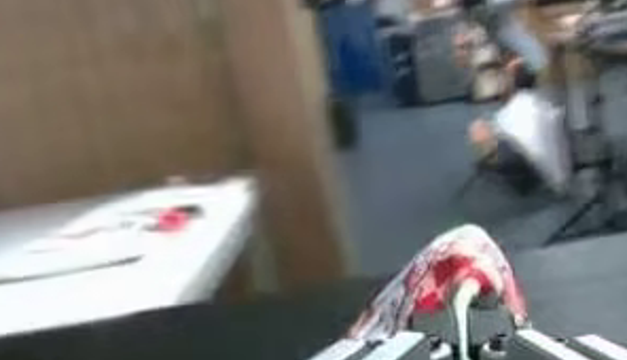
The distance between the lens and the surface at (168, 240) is 90 cm.
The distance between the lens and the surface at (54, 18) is 139 cm.
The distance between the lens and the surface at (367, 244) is 315 cm.
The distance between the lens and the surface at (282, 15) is 101 cm.
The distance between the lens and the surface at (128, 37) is 142 cm.
